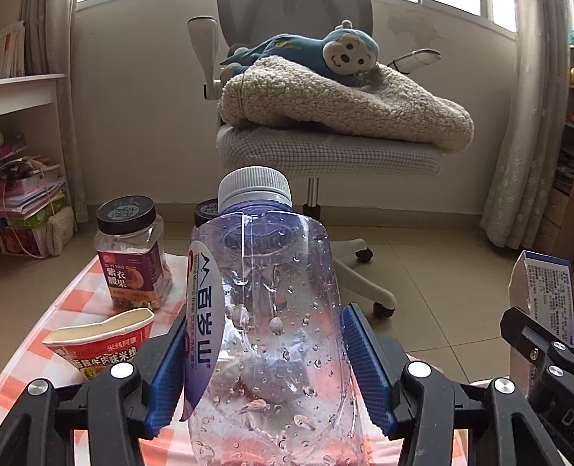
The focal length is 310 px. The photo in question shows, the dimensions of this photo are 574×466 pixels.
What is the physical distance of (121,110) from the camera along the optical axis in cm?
109.7

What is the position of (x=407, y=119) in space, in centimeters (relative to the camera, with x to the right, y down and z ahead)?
(22.9, -21.3, 51.6)

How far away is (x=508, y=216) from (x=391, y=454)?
1.30m

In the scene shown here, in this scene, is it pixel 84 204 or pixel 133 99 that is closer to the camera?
pixel 133 99

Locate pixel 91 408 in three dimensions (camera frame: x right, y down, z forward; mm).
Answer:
(-47, 43, 54)

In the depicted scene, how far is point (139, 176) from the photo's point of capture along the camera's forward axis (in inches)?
48.74

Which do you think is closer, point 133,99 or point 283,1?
point 283,1

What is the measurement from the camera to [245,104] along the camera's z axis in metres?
0.49

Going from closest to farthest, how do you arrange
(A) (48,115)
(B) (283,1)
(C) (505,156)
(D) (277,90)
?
(D) (277,90) → (B) (283,1) → (A) (48,115) → (C) (505,156)

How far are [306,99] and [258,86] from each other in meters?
0.09

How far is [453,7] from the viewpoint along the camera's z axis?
0.96 metres

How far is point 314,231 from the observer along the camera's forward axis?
0.12 metres

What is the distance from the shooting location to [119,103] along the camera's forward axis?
108.2 centimetres

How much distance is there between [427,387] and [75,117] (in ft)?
5.00

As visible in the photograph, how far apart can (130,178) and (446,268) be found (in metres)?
1.41

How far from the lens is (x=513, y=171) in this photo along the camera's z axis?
1.07m

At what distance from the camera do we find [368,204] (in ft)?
4.53

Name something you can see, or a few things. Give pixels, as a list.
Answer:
- empty water bottle (268,338)
